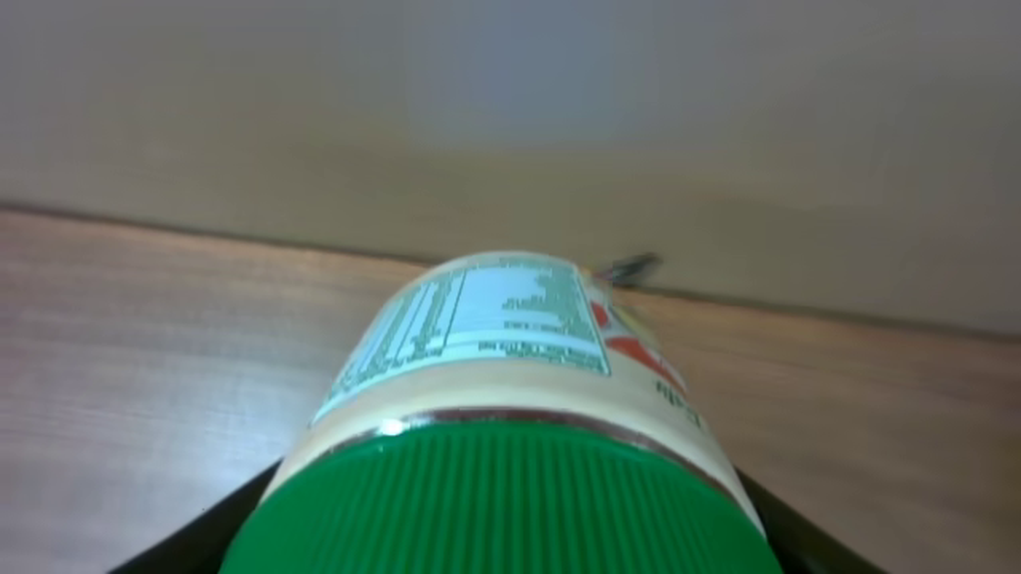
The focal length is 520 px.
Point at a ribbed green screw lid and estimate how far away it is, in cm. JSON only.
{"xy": [469, 496], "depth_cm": 5.3}
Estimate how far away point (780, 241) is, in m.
0.290
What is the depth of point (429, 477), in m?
0.056
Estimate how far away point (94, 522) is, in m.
0.326
